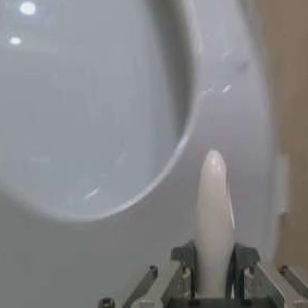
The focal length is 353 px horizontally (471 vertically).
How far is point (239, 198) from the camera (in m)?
0.301
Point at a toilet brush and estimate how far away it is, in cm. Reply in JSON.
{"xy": [214, 213], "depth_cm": 18.5}
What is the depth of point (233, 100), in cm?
32.8
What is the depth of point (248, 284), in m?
0.167
